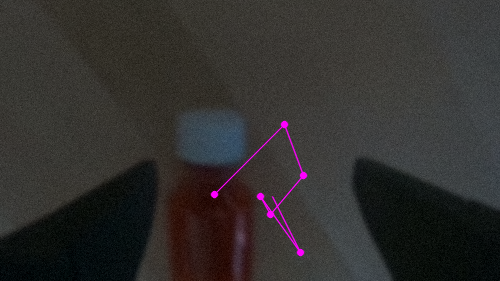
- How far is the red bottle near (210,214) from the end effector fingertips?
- roughly 1.5 in
